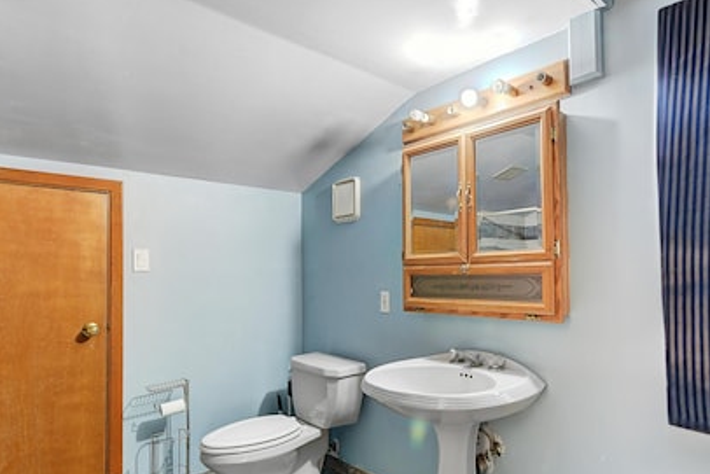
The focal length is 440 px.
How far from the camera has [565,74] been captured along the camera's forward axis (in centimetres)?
155

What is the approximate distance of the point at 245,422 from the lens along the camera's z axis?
7.57 feet

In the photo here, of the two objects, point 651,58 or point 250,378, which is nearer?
point 651,58

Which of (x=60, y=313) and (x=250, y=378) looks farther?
(x=250, y=378)

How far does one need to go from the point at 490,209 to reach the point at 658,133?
2.18 ft

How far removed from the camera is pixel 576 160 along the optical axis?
151 centimetres

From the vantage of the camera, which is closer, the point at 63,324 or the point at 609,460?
the point at 609,460

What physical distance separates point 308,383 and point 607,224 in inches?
67.3

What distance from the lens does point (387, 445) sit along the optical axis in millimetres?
2228

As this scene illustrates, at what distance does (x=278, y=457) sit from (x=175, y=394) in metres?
0.77

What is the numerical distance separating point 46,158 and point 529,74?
2.16 meters

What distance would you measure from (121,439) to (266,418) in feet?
2.26

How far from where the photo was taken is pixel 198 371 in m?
2.58

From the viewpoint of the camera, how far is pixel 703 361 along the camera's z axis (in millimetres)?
1056

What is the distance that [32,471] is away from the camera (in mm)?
2145

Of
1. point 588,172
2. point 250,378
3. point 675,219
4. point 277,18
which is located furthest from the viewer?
point 250,378

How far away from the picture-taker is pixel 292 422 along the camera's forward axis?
2.28 m

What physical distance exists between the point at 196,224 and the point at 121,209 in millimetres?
355

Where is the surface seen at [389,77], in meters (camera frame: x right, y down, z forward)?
(0.18, -0.73, 2.13)

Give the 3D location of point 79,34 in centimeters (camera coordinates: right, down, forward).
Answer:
(-89, -67, 174)

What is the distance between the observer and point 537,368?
1570 mm

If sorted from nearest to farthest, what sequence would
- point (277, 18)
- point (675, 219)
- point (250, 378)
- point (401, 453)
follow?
point (675, 219) → point (277, 18) → point (401, 453) → point (250, 378)

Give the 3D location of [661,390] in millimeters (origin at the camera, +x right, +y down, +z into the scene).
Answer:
(974, 486, 1206)
